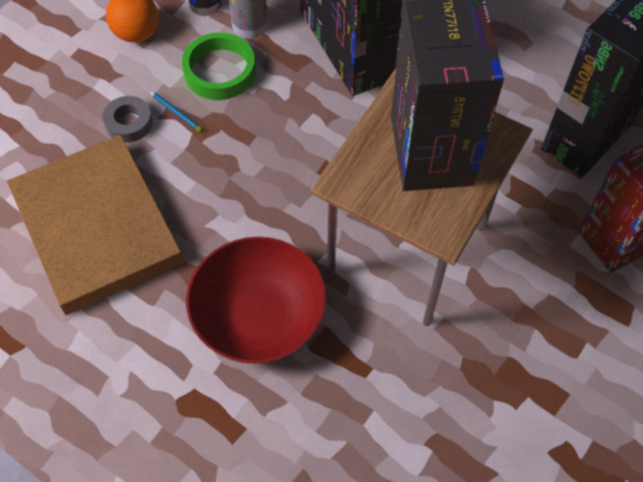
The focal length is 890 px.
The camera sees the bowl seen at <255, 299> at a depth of 39.9 inches.
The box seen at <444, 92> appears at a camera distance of 28.8 inches.
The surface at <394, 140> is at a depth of 35.2 inches.
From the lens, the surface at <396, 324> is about 39.5 inches away.
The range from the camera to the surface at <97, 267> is 39.6 inches.
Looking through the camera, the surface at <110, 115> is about 44.1 inches away.
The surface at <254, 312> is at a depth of 39.6 inches.
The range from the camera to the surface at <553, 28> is 47.9 inches.
